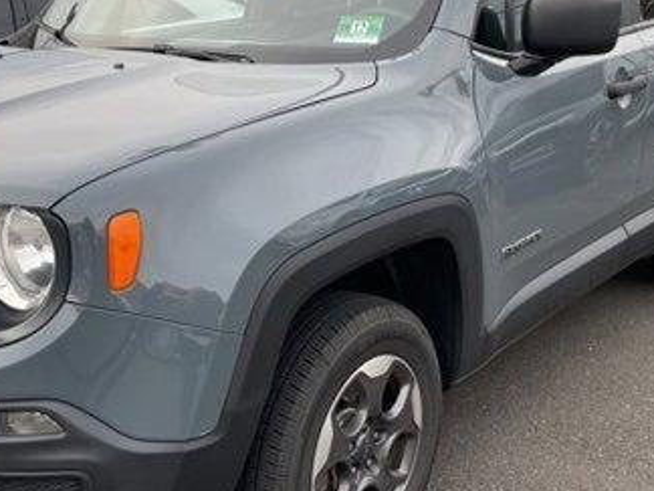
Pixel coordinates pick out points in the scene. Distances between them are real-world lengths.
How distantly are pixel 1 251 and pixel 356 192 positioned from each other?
2.69ft

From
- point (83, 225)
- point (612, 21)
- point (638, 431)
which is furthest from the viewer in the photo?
point (638, 431)

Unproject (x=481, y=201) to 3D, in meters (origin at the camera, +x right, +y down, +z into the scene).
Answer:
(0.42, -0.12, 2.92)

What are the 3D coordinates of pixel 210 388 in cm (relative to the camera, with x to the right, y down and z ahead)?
(-24, 30, 219)

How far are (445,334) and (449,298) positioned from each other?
12 centimetres

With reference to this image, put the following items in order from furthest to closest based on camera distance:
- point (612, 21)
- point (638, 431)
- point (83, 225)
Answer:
point (638, 431)
point (612, 21)
point (83, 225)

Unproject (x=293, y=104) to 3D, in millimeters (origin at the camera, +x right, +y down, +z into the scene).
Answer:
(-80, -335, 2532)

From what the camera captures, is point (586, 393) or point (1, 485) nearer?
point (1, 485)

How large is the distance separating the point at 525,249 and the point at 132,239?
1.49 metres

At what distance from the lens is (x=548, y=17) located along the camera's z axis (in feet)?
9.57

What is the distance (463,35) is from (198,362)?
133cm

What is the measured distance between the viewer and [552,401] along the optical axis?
3942mm

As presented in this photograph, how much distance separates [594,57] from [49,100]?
6.02 feet

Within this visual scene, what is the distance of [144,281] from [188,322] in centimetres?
12

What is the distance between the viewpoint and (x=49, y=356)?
207cm

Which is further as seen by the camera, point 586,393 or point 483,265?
point 586,393

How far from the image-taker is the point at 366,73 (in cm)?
278

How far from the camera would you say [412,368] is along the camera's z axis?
2.84m

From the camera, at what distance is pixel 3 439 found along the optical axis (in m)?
2.10

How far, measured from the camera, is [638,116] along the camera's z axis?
3850 mm

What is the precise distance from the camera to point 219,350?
7.16 ft

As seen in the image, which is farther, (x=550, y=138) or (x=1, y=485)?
(x=550, y=138)

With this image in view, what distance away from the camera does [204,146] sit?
227 cm
